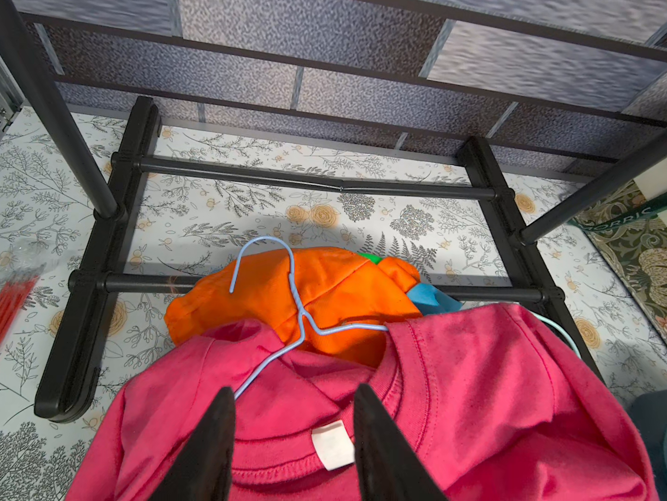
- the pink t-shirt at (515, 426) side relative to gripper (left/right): right
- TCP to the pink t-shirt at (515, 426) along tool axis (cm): 7.5
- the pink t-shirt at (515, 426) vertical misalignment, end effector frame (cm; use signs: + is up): -13.7
